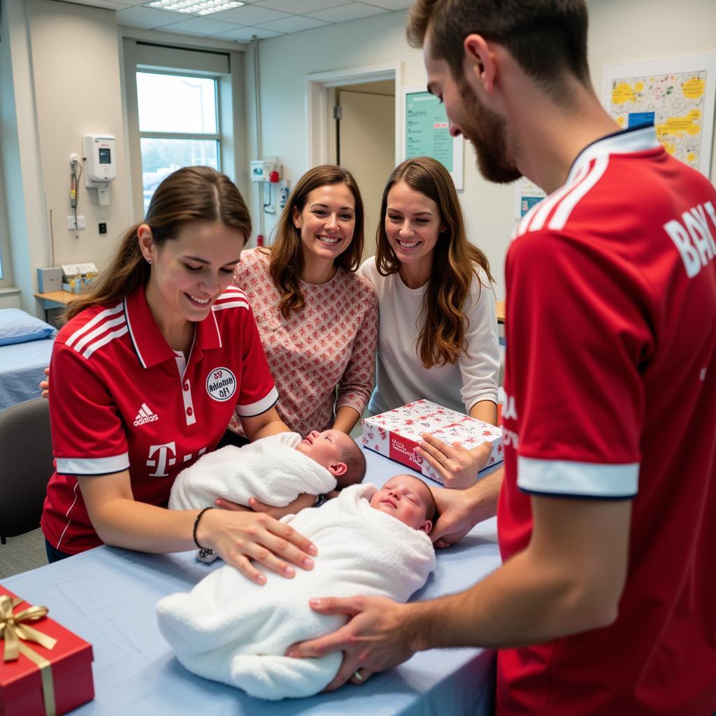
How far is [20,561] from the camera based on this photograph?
286 cm

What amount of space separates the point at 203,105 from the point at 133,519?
18.7ft

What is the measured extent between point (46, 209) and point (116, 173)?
558 mm

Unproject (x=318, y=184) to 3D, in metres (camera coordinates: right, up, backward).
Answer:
(-0.13, 0.55, -2.16)

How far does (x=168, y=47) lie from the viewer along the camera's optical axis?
5.72 m

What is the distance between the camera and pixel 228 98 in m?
6.23

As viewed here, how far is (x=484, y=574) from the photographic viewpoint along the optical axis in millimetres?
1361

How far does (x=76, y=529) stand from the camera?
1510 mm

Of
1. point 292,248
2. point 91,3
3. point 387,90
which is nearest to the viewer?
point 292,248

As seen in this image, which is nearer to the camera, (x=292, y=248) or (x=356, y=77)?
(x=292, y=248)

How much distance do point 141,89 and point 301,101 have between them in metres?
1.37

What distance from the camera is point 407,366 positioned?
2.27 meters

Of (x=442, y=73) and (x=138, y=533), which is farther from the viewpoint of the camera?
(x=138, y=533)

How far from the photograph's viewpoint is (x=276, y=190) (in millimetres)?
6180

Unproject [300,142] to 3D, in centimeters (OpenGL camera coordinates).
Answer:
(-49, 184, -583)

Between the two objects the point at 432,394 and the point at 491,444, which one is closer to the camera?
the point at 491,444

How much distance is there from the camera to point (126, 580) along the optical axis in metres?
1.31

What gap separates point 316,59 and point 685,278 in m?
5.44

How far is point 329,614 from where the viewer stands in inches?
40.2

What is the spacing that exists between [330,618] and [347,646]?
2.1 inches

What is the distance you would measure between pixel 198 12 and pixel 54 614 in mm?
4768

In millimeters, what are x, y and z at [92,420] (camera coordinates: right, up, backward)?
(-534, -126, -1371)

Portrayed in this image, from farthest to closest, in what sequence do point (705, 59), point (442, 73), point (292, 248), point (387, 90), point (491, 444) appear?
point (387, 90) → point (705, 59) → point (292, 248) → point (491, 444) → point (442, 73)
